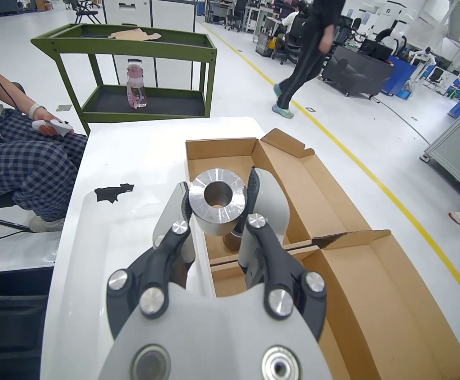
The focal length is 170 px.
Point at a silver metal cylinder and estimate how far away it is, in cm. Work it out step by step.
Pixel: (219, 217)
Endpoints: (193, 212), (246, 189)
Size in the image = sqrt((246 - 193)^2 + (212 - 189)^2) = 58 px
True size: about 3.8 cm
Depth = focal length * true size / size in the image = 170 * 3.8 / 58 = 11.1 cm
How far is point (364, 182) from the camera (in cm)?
146.6
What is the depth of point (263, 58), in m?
3.561
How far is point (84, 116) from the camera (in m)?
0.821
